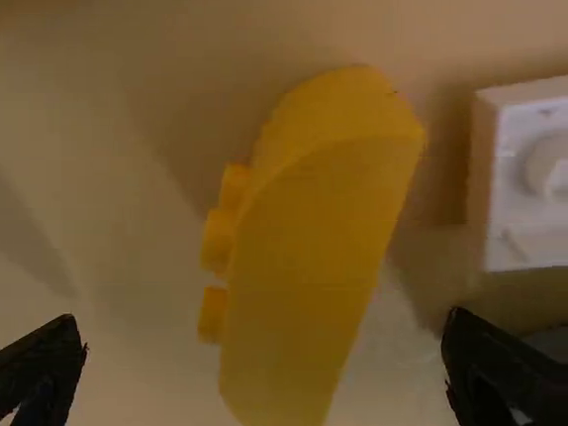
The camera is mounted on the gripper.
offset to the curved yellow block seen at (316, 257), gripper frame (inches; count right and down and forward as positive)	(0.3, -1.6, -1.1)
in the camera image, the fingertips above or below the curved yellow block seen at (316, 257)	below
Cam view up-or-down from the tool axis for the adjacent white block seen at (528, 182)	up
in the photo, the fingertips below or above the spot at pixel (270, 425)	above
